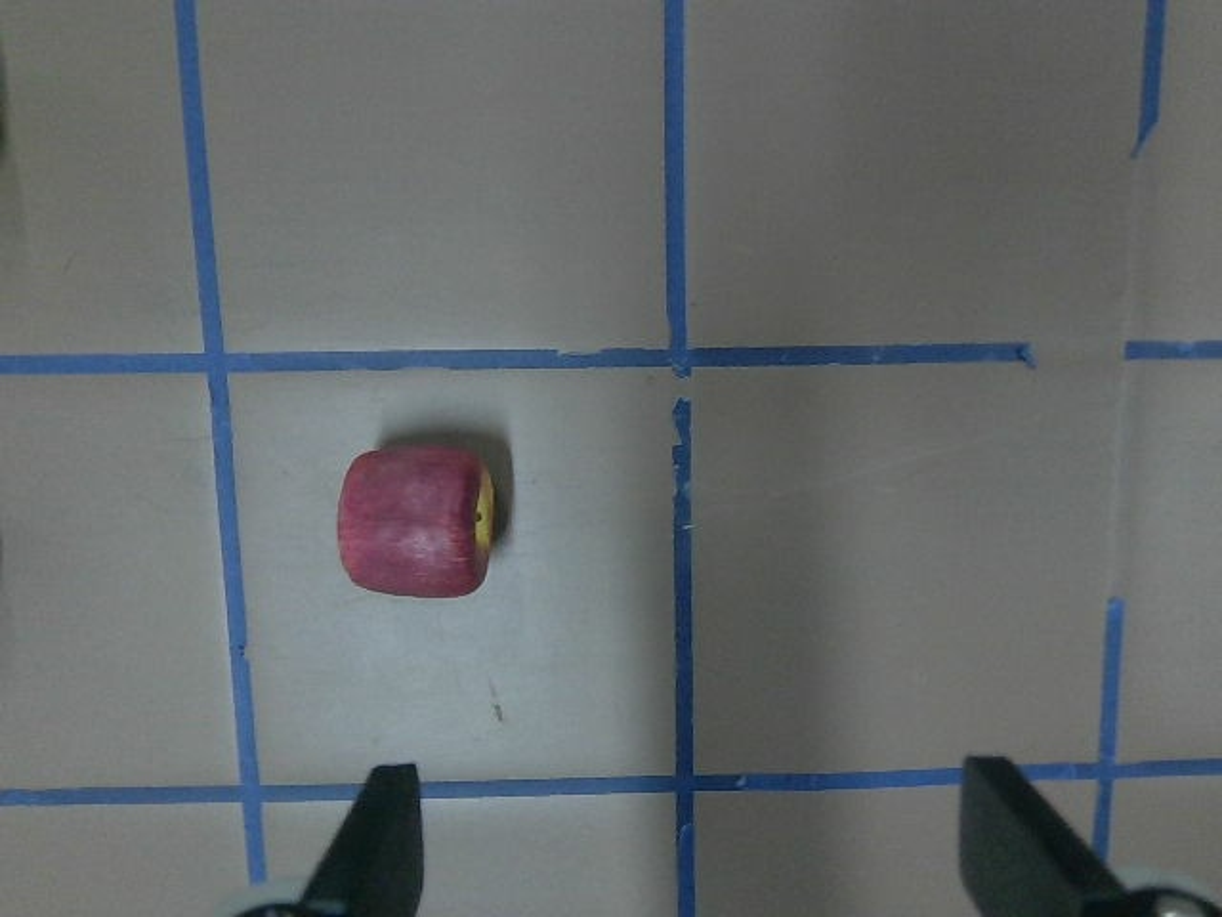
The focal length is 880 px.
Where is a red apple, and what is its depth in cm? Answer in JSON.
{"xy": [413, 501], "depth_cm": 41.4}
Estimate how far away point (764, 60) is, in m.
0.438
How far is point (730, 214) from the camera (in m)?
0.449
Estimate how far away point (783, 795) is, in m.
0.499
